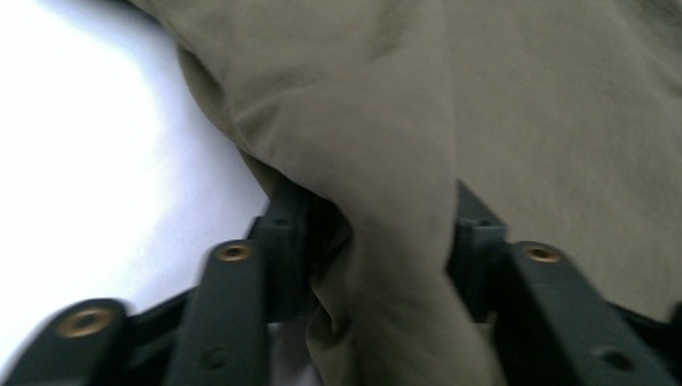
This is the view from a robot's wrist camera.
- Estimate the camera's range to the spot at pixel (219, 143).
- 10.6cm
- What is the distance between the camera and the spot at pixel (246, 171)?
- 10.4cm
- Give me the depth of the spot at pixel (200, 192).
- 11.3cm
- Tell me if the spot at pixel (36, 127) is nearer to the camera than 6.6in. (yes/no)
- yes
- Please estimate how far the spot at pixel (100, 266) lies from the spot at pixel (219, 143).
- 4.7cm
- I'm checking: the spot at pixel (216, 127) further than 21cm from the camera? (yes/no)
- no
